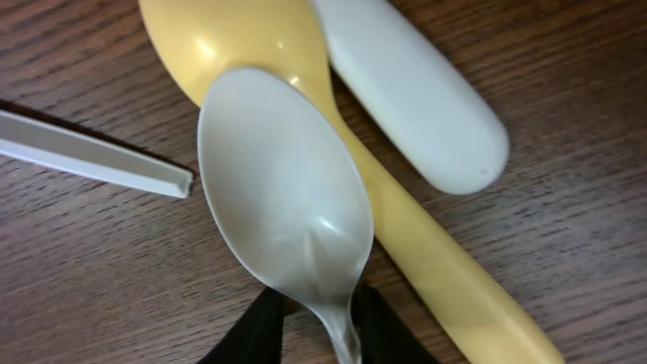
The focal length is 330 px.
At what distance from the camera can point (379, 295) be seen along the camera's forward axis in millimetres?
85

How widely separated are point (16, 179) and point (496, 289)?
135 mm

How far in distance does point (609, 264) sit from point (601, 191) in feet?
0.075

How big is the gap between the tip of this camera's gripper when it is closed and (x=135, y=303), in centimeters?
5.5

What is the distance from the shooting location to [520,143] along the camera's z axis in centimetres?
8.6

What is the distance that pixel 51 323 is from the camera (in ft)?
0.324

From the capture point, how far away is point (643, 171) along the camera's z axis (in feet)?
0.288

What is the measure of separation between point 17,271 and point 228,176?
0.238 feet

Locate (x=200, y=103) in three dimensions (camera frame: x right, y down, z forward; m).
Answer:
(-0.028, -0.018, 0.077)

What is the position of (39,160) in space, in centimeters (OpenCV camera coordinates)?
(-7.4, -0.5, 8.6)

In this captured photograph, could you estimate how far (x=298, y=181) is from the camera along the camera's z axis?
0.079 metres

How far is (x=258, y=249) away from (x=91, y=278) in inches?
2.08

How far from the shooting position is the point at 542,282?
0.314ft

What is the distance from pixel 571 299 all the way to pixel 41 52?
0.525 ft

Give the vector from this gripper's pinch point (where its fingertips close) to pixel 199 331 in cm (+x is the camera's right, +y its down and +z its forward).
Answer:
(-3.7, 1.1, 0.5)

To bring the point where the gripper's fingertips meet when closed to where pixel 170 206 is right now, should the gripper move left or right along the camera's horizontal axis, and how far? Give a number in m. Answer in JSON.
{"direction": "left", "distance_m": 0.041}

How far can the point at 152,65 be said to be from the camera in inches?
3.20

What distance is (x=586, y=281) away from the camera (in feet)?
0.313

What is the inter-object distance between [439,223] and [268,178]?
0.160ft

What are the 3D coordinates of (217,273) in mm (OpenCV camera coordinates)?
(-30, 27, 95)

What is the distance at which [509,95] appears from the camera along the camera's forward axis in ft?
0.272
